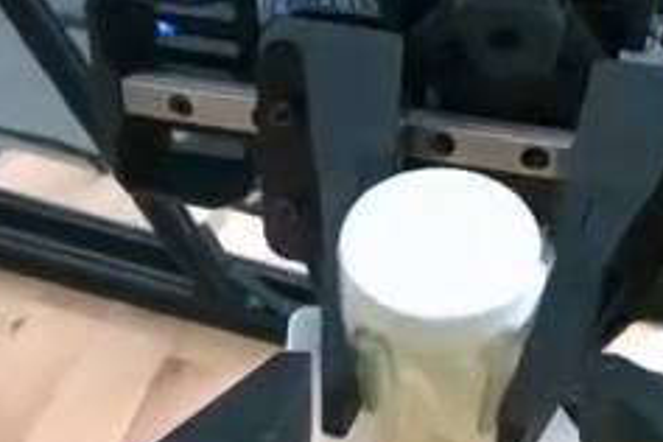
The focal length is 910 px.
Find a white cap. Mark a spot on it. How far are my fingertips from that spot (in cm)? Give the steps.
Where the fingertips would meet: pixel (458, 387), depth ≈ 10.9 cm
White cap: pixel (443, 244), depth ≈ 12.2 cm
Forward = object depth - fingertip depth = 12.2 - 10.9 = 1.3 cm
Right of the fingertips ≈ -0.1 cm
Down from the fingertips ≈ -1.7 cm
Straight-line distance = sqrt(forward^2 + right^2 + down^2) = sqrt(1.3^2 + (-0.1)^2 + (-1.7)^2) = 2.1 cm
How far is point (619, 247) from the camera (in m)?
0.16
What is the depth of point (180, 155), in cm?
22.7
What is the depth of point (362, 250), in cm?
12.3
